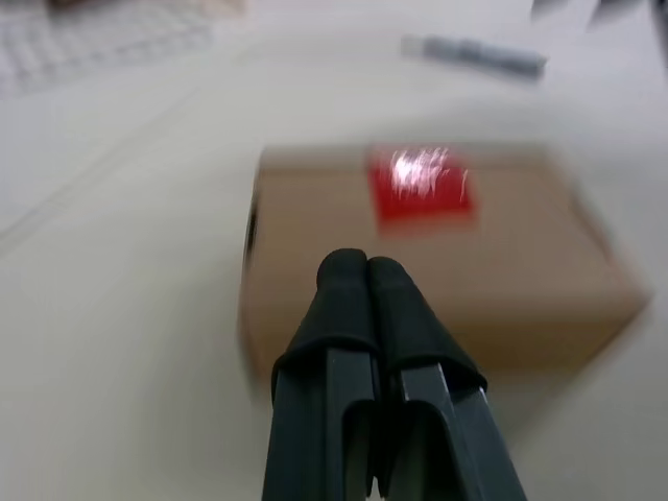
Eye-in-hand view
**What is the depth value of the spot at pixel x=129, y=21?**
491 mm.

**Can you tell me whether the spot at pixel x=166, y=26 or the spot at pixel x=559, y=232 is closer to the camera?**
The spot at pixel x=559, y=232.

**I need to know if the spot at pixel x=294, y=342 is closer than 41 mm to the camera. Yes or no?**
No.

